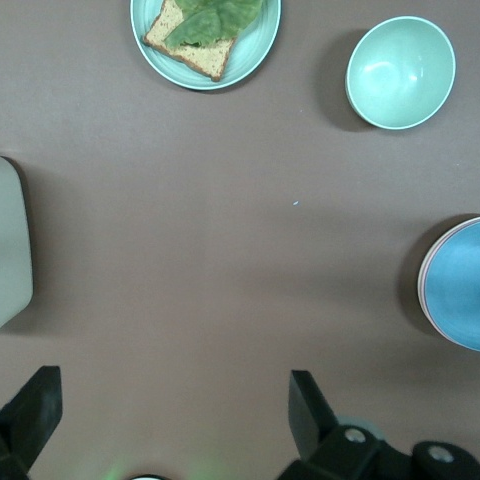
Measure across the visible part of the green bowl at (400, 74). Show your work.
Actual span ≈ 13.0 cm
Edges: (347, 72), (454, 72)
Apparent span = 454 - 347 = 107 px
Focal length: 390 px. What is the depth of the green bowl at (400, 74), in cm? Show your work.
Distance from the camera = focal length · actual span / apparent span = 390 · 13.0 / 107 = 47.4 cm
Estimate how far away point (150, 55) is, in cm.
53.2
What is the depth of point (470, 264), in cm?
57.4
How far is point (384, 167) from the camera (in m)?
0.562
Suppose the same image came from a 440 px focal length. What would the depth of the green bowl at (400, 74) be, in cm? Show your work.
Distance from the camera = focal length · actual span / apparent span = 440 · 13.0 / 107 = 53.5 cm
